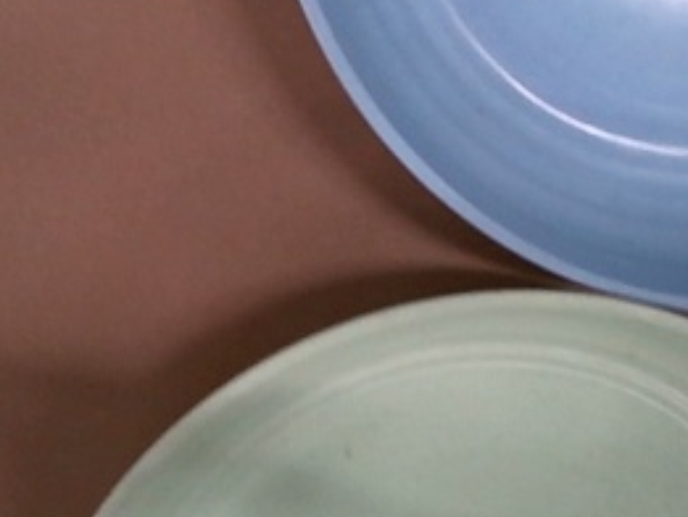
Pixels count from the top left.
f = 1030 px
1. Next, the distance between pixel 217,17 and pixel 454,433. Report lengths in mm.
104
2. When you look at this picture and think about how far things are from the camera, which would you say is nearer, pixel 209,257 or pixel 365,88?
pixel 365,88
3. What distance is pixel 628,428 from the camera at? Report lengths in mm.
230
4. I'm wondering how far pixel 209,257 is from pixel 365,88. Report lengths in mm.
55
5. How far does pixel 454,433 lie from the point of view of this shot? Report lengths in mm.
228
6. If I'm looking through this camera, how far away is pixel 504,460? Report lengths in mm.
231
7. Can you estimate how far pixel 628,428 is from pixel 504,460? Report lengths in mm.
28
